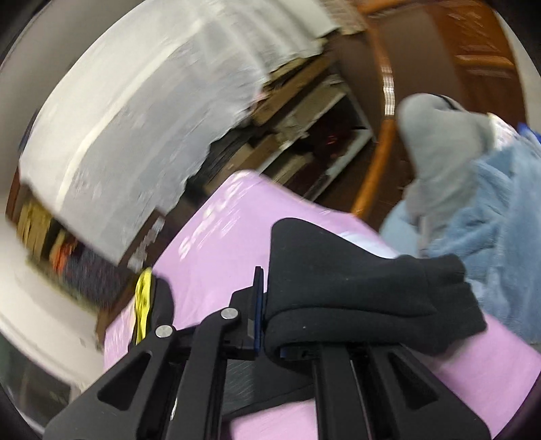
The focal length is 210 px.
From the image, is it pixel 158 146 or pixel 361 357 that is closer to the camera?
pixel 361 357

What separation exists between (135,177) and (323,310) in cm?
113.2

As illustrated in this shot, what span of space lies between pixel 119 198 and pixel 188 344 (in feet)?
3.751

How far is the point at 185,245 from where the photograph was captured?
525 mm

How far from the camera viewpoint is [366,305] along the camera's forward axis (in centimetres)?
7.1

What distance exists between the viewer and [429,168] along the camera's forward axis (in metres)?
0.219

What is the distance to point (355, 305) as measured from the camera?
2.82 inches

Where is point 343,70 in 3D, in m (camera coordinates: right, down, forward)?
(0.485, -0.978, 1.015)

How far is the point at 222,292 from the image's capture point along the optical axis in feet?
0.965

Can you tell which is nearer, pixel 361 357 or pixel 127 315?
pixel 361 357

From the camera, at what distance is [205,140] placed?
39.55 inches

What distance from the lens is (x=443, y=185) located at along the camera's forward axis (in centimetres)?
20.3

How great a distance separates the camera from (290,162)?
4.249ft

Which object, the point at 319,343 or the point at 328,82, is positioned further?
the point at 328,82

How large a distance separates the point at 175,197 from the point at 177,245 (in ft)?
1.884

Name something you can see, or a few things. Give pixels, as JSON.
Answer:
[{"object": "grey cloth", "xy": [470, 170]}]

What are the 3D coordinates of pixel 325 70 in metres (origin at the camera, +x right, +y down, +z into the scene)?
(0.355, -0.950, 1.012)

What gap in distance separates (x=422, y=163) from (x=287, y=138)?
988 mm
